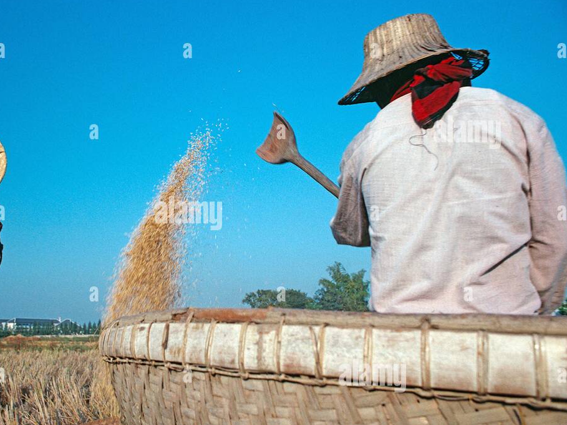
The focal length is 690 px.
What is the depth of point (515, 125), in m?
2.026
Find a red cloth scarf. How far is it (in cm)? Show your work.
Pixel: (435, 88)
Opposite edges: (413, 110), (466, 60)
Size in pixels = √((466 − 413)² + (110 − 60)²) = 73 px
True size ≈ 22.6 cm
Depth = focal length × true size / size in pixels = 690 × 22.6 / 73 = 213.6 cm
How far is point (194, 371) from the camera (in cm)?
181.7
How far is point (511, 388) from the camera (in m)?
1.433
